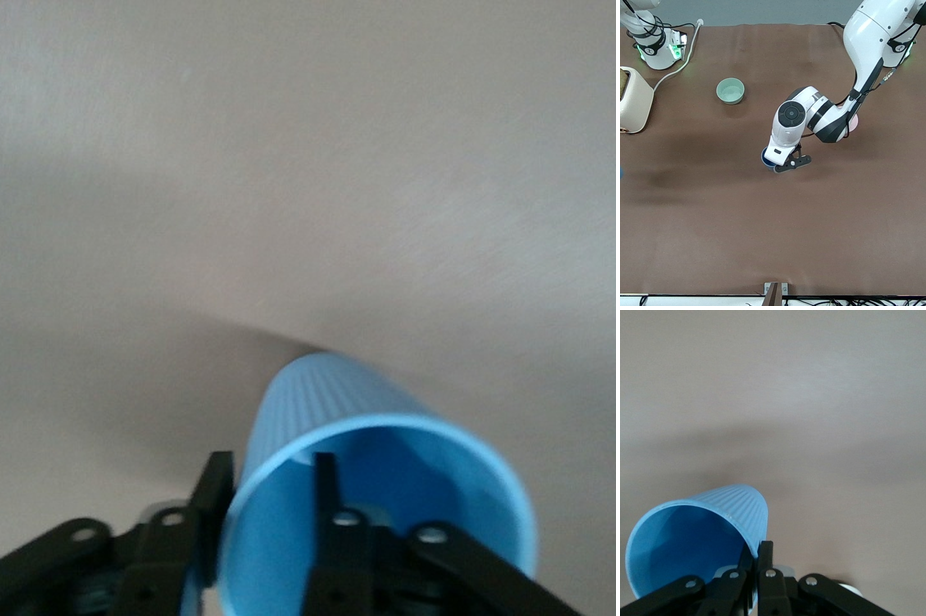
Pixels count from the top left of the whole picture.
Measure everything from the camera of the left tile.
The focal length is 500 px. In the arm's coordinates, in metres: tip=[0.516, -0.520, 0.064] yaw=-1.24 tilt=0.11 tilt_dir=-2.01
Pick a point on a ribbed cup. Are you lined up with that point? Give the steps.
Ribbed cup: pixel (325, 412)
Where the gripper would land: (271, 483)
Error right in the image ≈ 0.014 m
Error up in the image ≈ 0.042 m
Image right, in the arm's axes = (cos(yaw), sin(yaw)) = (cos(-1.24), sin(-1.24)) = (0.325, -0.946)
Image up, in the arm's axes = (-sin(yaw), cos(yaw)) = (0.946, 0.325)
Move = error right · image right + error up · image up = 0.014 · (0.325, -0.946) + 0.042 · (0.946, 0.325) = (0.044, 0.000) m
Target = tip + move = (0.516, -0.520) + (0.044, 0.000) = (0.560, -0.520) m
Distance to move = √(0.044² + 0.000²) = 0.044 m
Lined up (within 0.02 m)? 0.044 ≥ 0.02, so no
